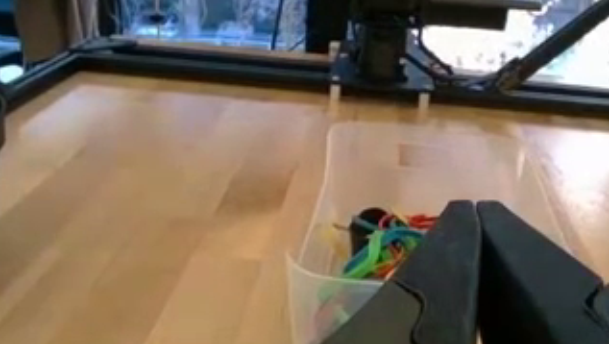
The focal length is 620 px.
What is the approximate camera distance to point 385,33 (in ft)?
2.376

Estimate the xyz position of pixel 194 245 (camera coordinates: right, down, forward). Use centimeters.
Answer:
(-7.2, 4.9, 44.7)

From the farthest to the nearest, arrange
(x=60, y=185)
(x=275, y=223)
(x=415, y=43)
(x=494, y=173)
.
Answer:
(x=415, y=43), (x=494, y=173), (x=60, y=185), (x=275, y=223)

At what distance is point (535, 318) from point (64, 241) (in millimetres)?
423

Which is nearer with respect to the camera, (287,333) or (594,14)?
(287,333)

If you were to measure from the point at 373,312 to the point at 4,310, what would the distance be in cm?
36.6

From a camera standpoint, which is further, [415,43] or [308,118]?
[415,43]

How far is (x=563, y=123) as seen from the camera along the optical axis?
70.9 cm

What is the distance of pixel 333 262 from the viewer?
43.1 cm

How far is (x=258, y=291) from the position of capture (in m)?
0.403

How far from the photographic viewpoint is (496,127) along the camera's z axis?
0.684 meters

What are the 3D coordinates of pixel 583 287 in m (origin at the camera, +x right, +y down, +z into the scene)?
(0.032, 0.014, 0.070)

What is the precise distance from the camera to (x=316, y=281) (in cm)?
28.2

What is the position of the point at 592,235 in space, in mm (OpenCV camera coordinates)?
(230, 52, 474)

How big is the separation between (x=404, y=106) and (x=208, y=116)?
22.7 cm

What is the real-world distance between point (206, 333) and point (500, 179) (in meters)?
0.314

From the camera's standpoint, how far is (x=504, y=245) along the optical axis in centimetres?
8.5

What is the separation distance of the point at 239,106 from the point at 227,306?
0.354m

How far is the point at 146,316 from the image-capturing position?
0.379 m

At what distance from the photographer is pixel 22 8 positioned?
228.9cm

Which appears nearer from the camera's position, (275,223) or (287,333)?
(287,333)

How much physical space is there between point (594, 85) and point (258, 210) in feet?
1.760

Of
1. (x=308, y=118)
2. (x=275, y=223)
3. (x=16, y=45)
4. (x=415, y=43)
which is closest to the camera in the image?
(x=275, y=223)
